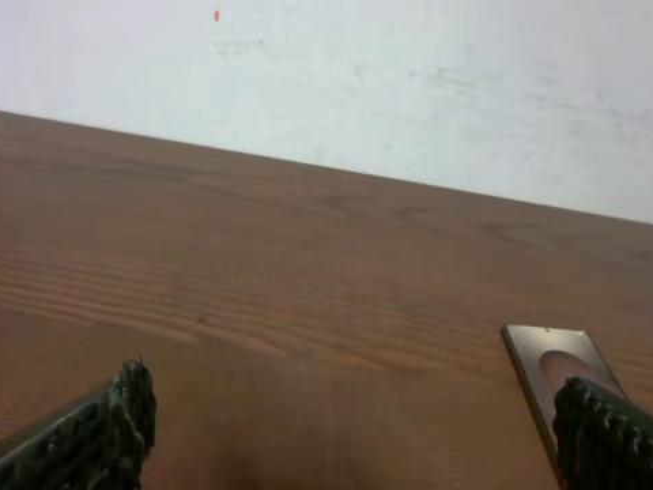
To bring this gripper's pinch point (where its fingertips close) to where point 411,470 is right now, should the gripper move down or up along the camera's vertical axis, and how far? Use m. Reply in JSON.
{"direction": "down", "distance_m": 0.101}

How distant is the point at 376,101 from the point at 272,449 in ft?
1.44

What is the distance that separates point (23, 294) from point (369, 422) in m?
0.27

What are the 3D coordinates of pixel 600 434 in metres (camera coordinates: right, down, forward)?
(0.053, 0.037, 0.081)

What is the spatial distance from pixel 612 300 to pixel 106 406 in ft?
1.60

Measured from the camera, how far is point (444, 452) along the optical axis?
10.69 inches

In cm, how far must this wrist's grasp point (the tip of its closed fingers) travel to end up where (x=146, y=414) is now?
4.8

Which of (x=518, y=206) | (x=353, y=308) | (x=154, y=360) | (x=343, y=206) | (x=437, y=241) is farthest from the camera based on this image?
(x=518, y=206)

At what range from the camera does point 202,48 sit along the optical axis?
0.56 meters

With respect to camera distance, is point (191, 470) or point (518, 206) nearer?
point (191, 470)

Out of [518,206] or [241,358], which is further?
[518,206]

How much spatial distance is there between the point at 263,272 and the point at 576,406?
13.12 inches

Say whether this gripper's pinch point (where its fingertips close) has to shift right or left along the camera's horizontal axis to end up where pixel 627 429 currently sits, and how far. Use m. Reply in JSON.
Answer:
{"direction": "right", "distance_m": 0.045}

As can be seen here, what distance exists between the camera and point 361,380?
0.31 m

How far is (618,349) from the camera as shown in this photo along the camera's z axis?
1.217ft

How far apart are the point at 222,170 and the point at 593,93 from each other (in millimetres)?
478

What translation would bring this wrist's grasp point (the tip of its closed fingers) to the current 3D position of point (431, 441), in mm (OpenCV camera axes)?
(60, 92, 182)

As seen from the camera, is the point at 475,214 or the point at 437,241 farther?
the point at 475,214

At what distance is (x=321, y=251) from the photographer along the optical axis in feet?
1.47

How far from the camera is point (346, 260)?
0.44 m

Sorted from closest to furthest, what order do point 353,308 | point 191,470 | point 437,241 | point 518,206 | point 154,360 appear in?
1. point 191,470
2. point 154,360
3. point 353,308
4. point 437,241
5. point 518,206

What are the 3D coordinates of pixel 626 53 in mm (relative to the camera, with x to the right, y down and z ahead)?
(359, -230, 496)

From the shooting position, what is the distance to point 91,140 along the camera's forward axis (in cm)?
60.3

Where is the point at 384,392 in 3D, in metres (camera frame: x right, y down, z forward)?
(0.041, 0.103, 0.306)

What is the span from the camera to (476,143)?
1.895 feet

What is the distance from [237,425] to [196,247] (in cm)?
20.0

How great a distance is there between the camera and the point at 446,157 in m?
0.59
